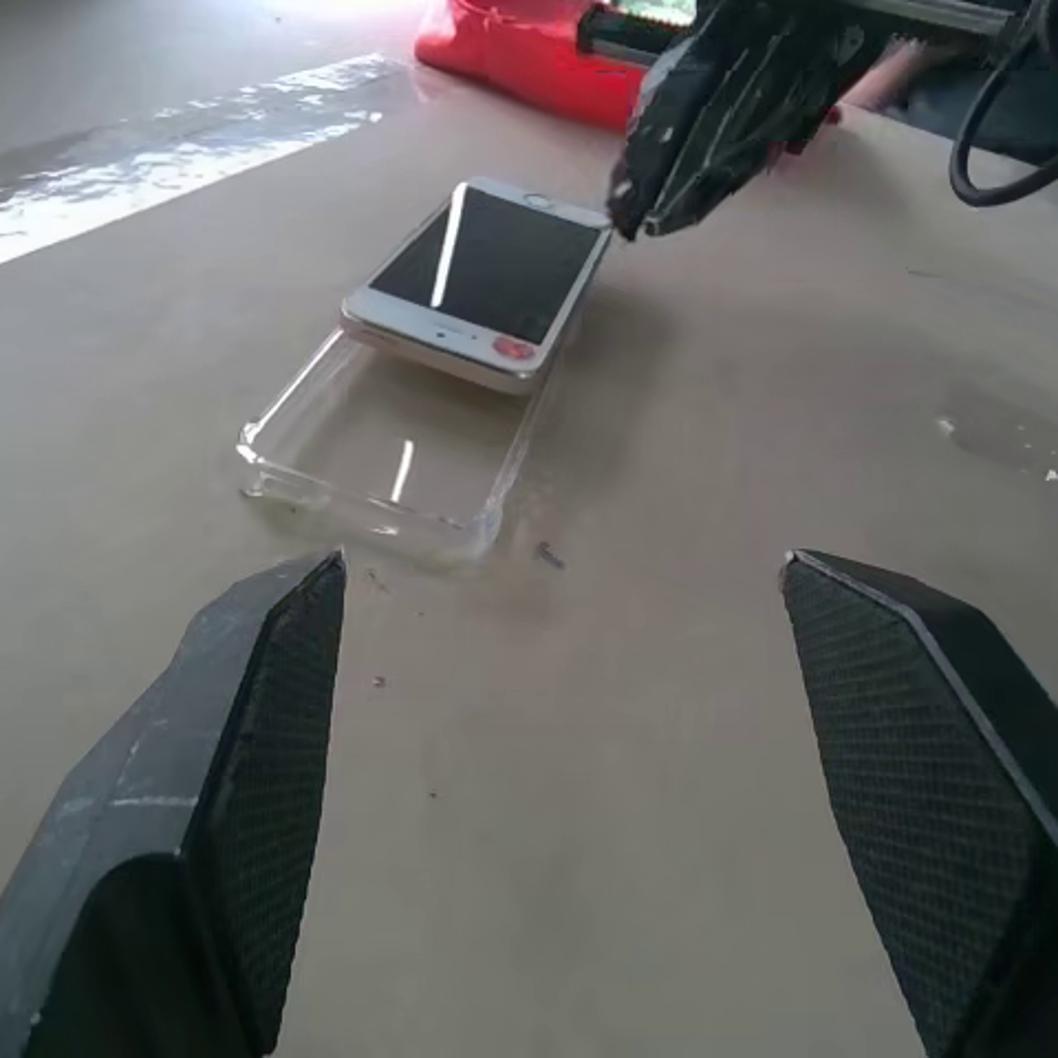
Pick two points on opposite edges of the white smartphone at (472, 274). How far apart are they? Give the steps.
Physical size ≈ 5.5 cm
Endpoints: (400, 249), (575, 311)
Size in pixels = √((575 − 400)² + (311 − 249)²) = 186 px
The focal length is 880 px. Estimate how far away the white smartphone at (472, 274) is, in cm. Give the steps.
Distance = focal length × physical size / size in pixels = 880 × 5.5 / 186 = 26.0 cm
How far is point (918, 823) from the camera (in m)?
0.072
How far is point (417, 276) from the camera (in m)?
0.249
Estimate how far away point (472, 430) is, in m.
0.220
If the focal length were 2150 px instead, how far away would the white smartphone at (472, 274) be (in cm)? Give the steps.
Distance = focal length × physical size / size in pixels = 2150 × 5.5 / 186 = 63.6 cm
